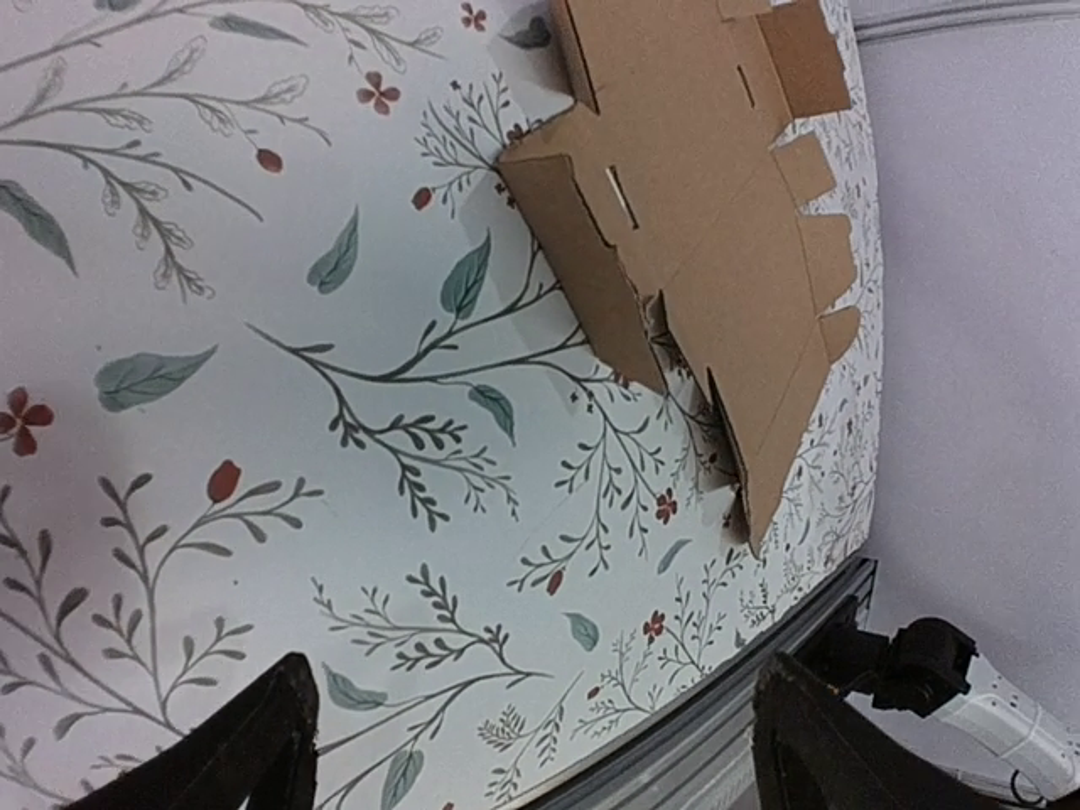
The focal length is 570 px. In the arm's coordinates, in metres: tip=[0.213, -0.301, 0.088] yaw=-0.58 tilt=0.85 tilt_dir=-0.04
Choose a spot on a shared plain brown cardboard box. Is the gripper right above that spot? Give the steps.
Shared plain brown cardboard box: pixel (658, 193)
Going straight down, the gripper lands at: (332, 570)
Gap right in the picture: about 0.155 m
Gap up in the picture: about 0.141 m
Picture right, in the arm's axes = (cos(yaw), sin(yaw)) = (cos(-0.58), sin(-0.58)) = (0.836, -0.548)
Picture up, in the arm's axes = (-sin(yaw), cos(yaw)) = (0.548, 0.836)
Move = gap right * picture right + gap up * picture up = 0.155 * (0.836, -0.548) + 0.141 * (0.548, 0.836) = (0.207, 0.033) m
Goal = tip + move = (0.213, -0.301) + (0.207, 0.033) = (0.420, -0.268) m
Length of the move = sqrt(0.207^2 + 0.033^2) = 0.210 m
Lined up (within 0.02 m)? 0.210 >= 0.02, so no
